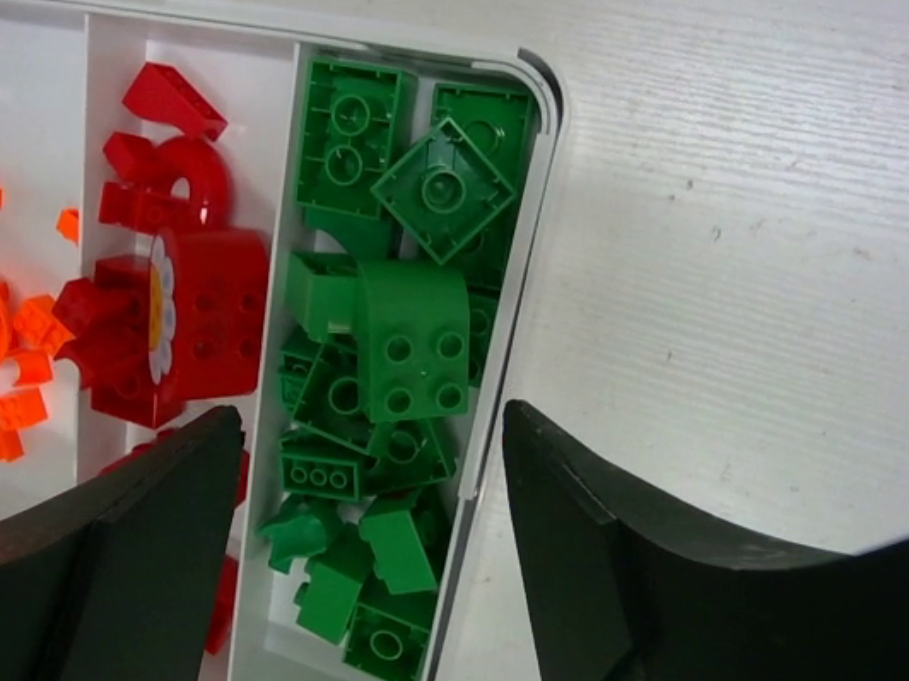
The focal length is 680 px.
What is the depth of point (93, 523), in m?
0.083
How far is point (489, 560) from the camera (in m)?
0.270
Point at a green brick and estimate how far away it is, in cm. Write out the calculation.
Location: (359, 104)
Endpoints: (343, 212), (363, 65)
Span in pixels = √((363 - 343)² + (212 - 65)²) = 148 px
Physical span ≈ 4.7 cm
Depth = focal length · physical span / span in pixels = 680 · 4.7 / 148 = 21.6 cm
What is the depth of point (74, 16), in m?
0.264
